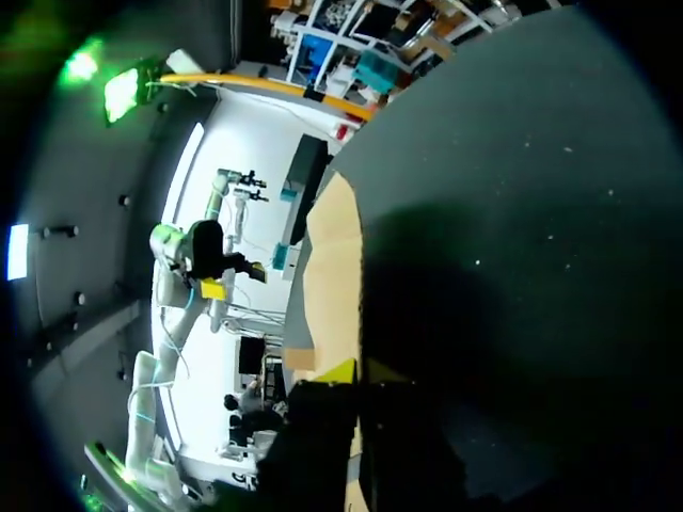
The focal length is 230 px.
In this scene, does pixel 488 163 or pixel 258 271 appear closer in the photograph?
pixel 488 163

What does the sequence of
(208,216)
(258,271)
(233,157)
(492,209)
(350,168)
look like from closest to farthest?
1. (492,209)
2. (258,271)
3. (350,168)
4. (208,216)
5. (233,157)

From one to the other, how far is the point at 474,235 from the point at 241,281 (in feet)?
10.406

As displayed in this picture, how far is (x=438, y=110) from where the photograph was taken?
0.179 m

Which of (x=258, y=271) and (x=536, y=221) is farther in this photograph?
(x=258, y=271)

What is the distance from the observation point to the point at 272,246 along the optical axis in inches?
114.93

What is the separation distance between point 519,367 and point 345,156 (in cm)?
55.5

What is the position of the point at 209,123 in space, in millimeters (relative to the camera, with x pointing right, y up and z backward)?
(-2233, 2285, -2246)

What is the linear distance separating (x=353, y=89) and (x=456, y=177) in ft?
11.331

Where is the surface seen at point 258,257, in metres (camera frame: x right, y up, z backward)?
(-1.353, 0.225, -2.866)

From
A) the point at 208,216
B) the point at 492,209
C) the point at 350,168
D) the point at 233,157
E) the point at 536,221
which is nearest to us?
the point at 536,221

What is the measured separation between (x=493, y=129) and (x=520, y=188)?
0.058m

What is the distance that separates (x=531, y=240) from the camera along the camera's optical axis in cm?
8.7

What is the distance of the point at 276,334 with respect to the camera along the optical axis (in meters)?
1.807

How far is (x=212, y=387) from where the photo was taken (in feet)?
8.940

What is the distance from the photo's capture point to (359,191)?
342 millimetres

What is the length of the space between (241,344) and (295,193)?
1.506 m

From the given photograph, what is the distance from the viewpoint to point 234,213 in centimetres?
205.6

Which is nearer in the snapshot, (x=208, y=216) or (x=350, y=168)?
(x=350, y=168)

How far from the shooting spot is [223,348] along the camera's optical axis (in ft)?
9.087

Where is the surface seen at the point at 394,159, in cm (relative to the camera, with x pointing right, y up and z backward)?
(4.7, 14.3, -25.2)

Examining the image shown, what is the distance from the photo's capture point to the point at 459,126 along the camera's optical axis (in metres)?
0.148

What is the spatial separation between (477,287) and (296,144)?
344.3cm
